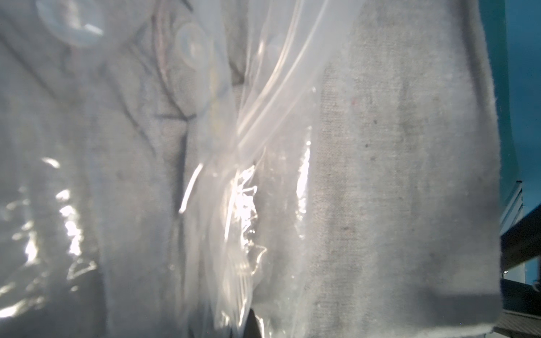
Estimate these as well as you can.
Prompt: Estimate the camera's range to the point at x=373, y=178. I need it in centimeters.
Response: 11.6

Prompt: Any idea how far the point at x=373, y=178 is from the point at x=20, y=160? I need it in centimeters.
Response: 12.3

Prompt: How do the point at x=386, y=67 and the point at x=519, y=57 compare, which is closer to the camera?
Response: point at x=386, y=67

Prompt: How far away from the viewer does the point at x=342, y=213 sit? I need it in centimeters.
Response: 11.2

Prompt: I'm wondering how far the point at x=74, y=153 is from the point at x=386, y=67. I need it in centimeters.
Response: 12.0

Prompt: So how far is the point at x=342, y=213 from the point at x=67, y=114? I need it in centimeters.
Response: 10.4

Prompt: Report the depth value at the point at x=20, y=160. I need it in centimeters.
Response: 5.2

